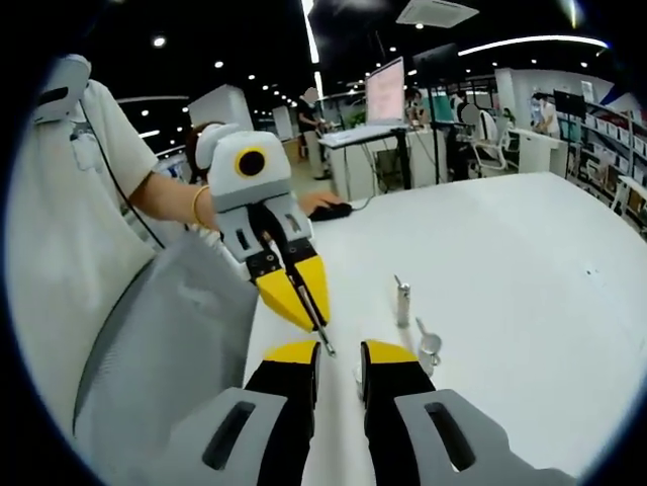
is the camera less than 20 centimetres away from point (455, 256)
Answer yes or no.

No.

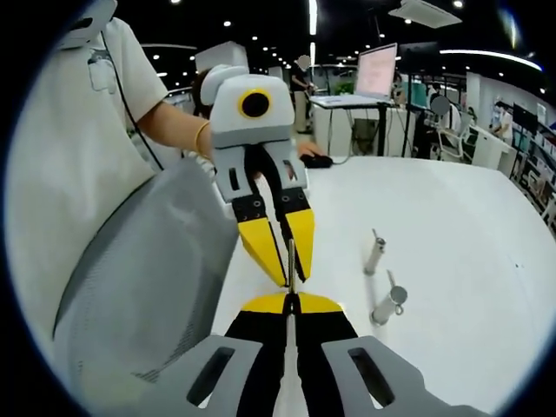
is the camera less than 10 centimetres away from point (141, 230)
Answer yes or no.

No.

